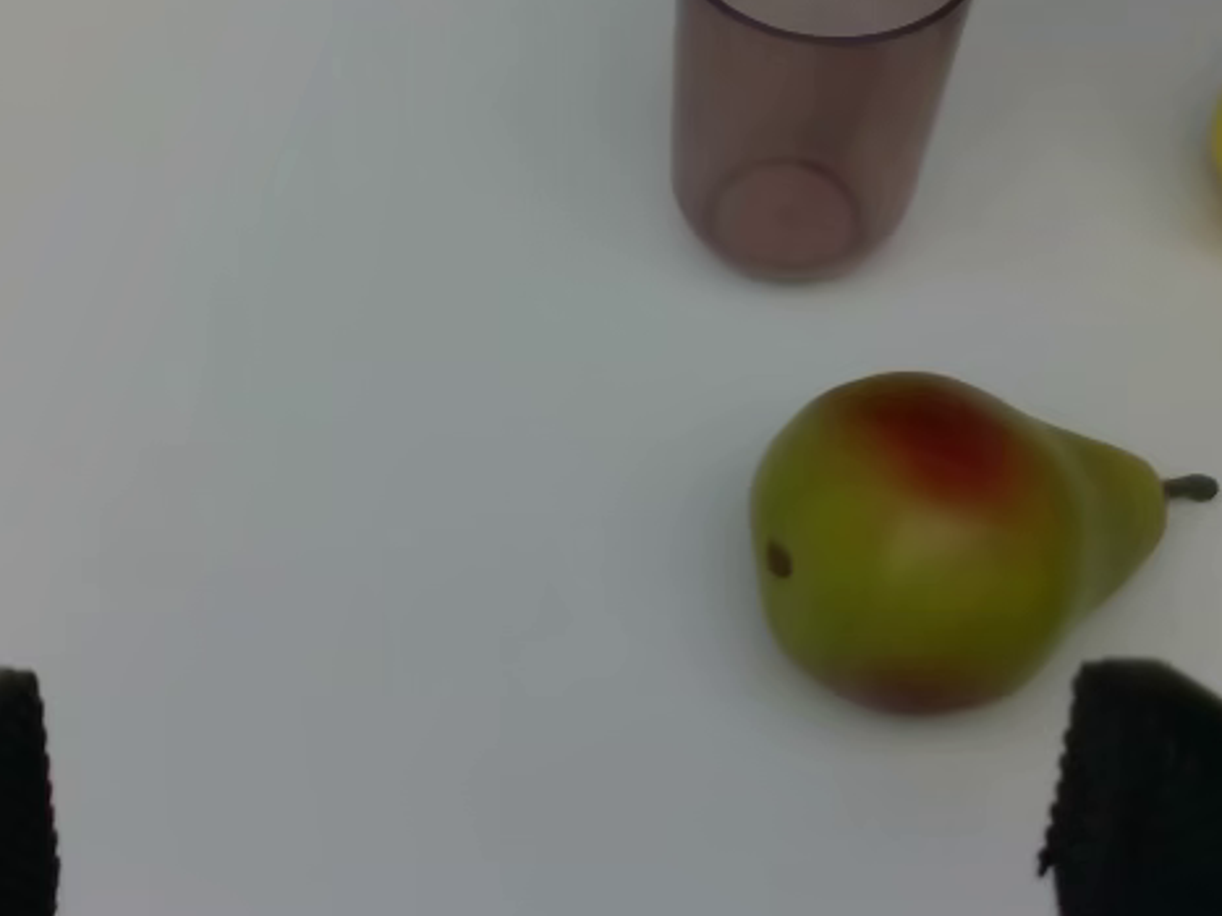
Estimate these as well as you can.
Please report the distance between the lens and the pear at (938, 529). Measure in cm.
27.6 cm
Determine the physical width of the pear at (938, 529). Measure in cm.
6.3 cm
